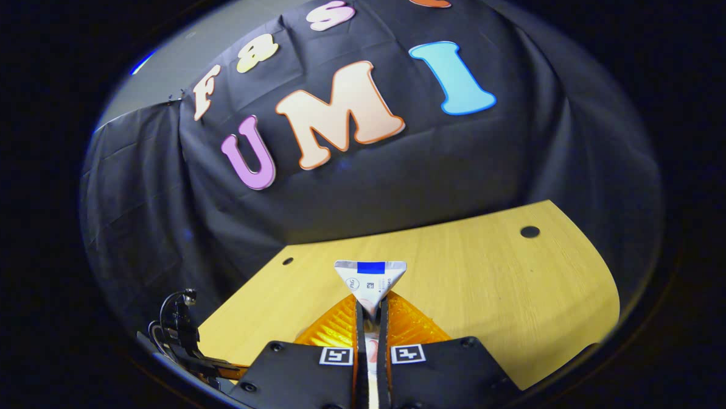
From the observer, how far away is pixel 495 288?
0.880 feet

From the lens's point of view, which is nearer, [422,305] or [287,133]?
[422,305]

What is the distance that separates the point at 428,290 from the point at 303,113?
66.4 cm

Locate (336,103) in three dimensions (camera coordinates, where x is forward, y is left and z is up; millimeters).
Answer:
(524, 85, 352)

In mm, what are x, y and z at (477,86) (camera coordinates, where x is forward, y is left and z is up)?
(388, -321, 389)

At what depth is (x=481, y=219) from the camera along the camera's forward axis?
1.618 feet

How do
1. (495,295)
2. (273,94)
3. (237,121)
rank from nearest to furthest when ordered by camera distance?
(495,295)
(273,94)
(237,121)

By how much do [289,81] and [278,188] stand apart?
0.453m

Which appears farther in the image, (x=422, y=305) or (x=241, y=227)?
(x=241, y=227)

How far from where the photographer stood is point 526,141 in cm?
40.3

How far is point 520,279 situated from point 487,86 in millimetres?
568

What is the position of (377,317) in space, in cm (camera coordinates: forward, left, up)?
(10.4, -0.8, -8.0)

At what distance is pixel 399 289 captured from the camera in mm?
387

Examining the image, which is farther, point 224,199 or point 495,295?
point 224,199

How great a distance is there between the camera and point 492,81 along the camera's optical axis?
1.188 feet

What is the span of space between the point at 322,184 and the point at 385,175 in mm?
217

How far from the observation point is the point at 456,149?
0.492 m

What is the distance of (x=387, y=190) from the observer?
23.80 inches

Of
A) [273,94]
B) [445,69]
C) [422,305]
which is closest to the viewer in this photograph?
[422,305]

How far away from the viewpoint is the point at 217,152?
2.274 feet

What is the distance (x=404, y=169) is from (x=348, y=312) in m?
0.516

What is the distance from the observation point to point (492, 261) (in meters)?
0.335

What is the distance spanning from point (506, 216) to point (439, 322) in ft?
1.268
